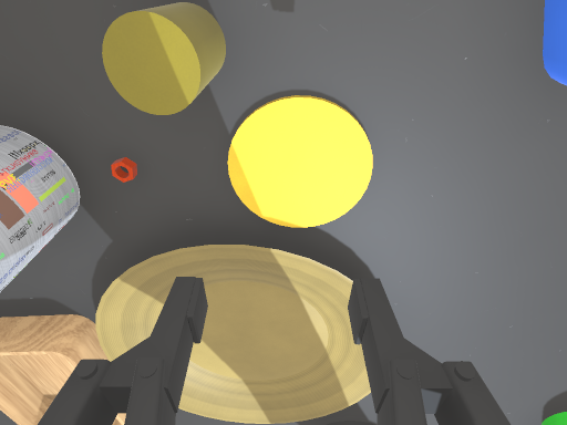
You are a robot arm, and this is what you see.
The scene depth at the tray at [42, 372] is 14 inches.
As the crow flies, the cylinder at [163, 55] to the nut at [122, 174] is 4 inches.
Looking through the camera, the plate at [249, 332] is about 12 inches away.
From the lens, the nut at [122, 174] is about 8 inches away.
Measured point to point, the tray at [42, 372] and the coaster at [300, 162] are 14 inches apart.
